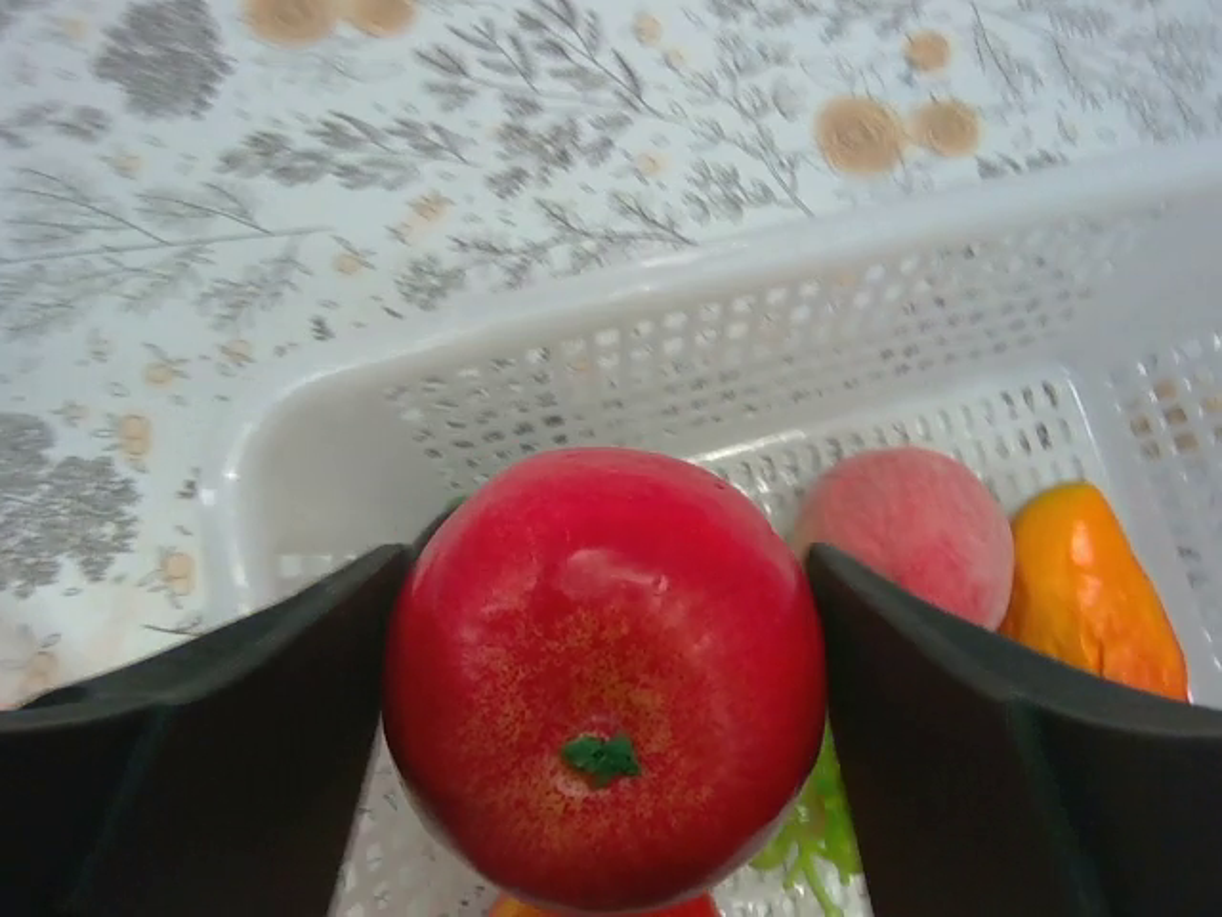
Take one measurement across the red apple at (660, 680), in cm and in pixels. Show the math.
Real size: about 6.8 cm
Edges: (386, 680), (823, 680)
Apparent size = 823 - 386 = 437 px
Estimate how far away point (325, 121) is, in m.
0.326
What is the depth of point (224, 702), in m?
0.081
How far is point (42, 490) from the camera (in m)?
0.295
